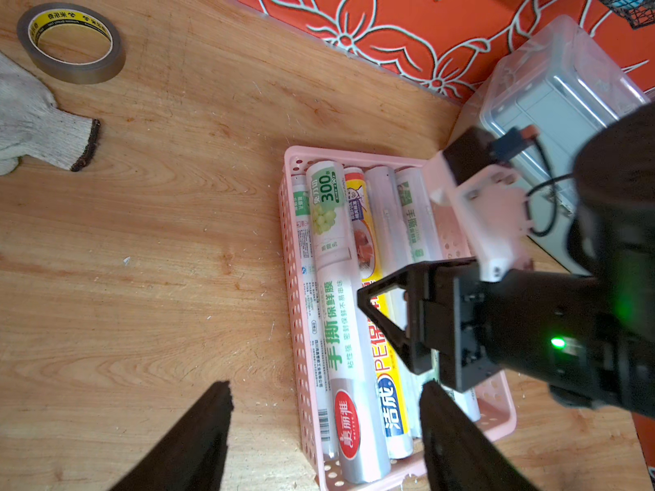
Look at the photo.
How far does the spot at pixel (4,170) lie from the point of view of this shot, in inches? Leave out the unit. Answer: 10.8
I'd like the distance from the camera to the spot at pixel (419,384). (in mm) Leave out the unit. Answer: 311
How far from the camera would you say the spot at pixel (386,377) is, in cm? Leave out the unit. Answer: 29.7
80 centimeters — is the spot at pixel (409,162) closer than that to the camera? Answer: yes
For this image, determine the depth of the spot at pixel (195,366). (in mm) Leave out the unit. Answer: 297
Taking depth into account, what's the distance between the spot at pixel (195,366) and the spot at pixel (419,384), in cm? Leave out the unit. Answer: 24.6
